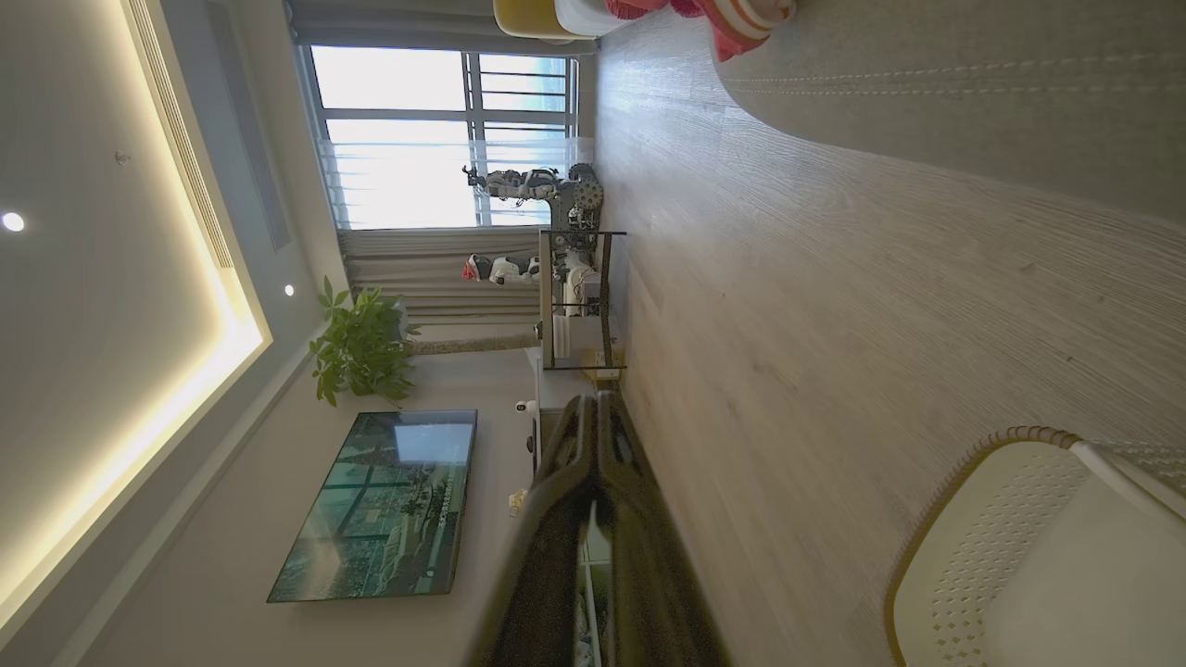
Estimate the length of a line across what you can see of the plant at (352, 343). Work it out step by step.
Physical size ≈ 73.6 cm
Endpoints: (315, 340), (407, 349)
Size in the image = √((407 − 315)² + (349 − 340)²) = 92 px
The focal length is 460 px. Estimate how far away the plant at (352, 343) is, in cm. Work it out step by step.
Distance = focal length × physical size ÷ size in the image = 460 × 73.6 ÷ 92 = 368.0 cm
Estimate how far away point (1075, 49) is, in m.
0.157
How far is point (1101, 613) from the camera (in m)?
0.341
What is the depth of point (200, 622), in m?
2.088
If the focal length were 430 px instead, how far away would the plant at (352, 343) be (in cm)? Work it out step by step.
Distance = focal length × physical size ÷ size in the image = 430 × 73.6 ÷ 92 = 344.0 cm
